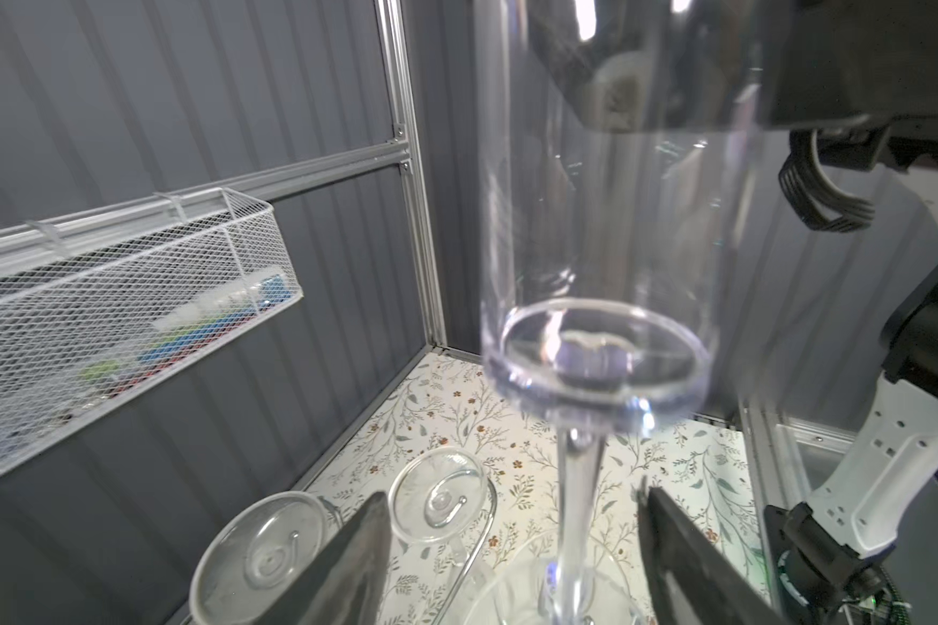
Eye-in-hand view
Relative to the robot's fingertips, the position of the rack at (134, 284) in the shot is higher.
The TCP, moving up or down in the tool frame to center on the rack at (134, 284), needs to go 4.2 cm down.
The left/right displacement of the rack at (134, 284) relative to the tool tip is 33.7 cm left.
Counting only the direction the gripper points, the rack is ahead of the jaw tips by 23.8 cm.
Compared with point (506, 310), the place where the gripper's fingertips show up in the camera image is lower.
